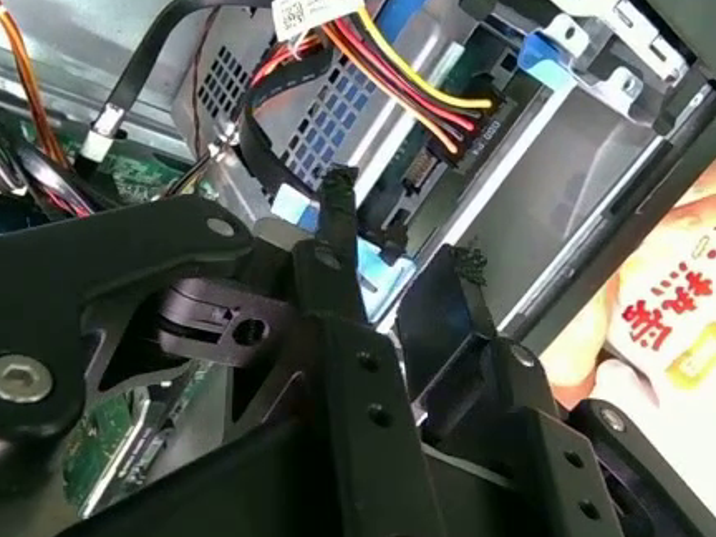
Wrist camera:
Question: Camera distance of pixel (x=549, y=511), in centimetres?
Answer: approx. 8.2 centimetres

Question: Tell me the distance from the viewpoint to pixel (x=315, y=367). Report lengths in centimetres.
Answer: approx. 8.9 centimetres

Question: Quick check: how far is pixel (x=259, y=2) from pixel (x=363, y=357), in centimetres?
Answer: approx. 18.8 centimetres

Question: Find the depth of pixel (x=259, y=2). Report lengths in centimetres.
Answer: approx. 24.0 centimetres

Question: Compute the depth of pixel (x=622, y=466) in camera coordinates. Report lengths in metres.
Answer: approx. 0.111 metres

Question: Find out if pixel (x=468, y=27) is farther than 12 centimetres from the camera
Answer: yes

